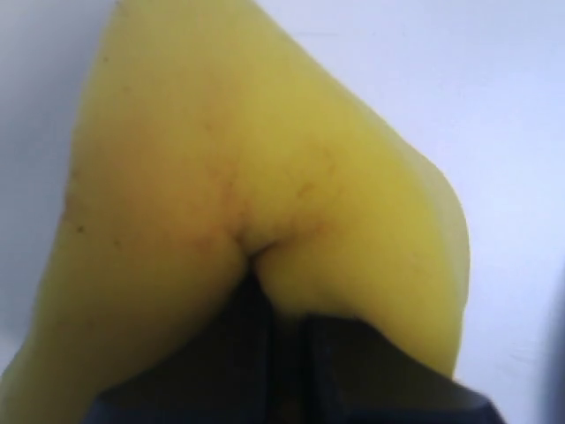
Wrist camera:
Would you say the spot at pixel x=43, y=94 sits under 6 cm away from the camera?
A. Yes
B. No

B. No

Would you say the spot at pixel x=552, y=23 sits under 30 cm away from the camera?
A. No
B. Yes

B. Yes

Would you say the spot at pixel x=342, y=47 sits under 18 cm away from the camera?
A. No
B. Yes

B. Yes

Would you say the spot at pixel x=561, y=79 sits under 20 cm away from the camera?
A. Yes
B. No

A. Yes

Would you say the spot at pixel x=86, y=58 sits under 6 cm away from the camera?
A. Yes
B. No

B. No

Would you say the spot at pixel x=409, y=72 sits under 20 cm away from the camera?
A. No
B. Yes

B. Yes

